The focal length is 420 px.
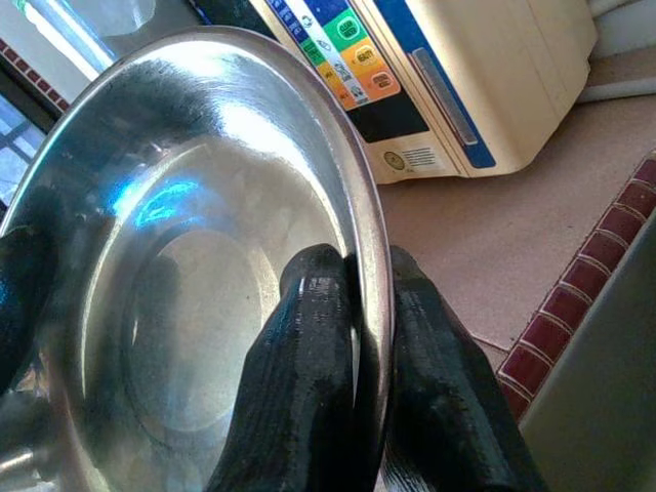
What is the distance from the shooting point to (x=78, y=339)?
172 mm

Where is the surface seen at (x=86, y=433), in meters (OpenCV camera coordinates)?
(-0.092, 0.074, 0.157)

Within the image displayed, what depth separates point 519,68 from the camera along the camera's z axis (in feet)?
0.79

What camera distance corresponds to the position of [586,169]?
249 mm

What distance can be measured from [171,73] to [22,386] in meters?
0.13

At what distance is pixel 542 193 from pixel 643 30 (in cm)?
15.2

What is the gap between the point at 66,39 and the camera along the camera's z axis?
14.47 inches

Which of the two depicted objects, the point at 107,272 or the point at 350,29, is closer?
the point at 107,272

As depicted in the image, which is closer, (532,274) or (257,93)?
(257,93)

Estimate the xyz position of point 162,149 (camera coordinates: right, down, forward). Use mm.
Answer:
(-66, -36, 165)

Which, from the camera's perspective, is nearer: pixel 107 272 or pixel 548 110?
pixel 107 272

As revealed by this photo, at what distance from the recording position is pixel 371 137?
1.051ft

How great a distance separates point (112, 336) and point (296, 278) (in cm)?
13.5

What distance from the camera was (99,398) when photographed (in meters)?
0.16

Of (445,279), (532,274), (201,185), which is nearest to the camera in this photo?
(201,185)

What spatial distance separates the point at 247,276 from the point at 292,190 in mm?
33

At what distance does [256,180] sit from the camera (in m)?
0.14

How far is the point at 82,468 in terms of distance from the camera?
15.0 centimetres

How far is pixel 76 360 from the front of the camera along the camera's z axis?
0.556 ft

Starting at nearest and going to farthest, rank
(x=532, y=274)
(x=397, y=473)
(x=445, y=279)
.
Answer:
1. (x=397, y=473)
2. (x=532, y=274)
3. (x=445, y=279)

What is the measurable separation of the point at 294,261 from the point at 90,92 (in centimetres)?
11.6

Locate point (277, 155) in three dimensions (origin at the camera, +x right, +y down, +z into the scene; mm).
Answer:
(-16, -27, 131)

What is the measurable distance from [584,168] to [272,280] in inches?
8.68
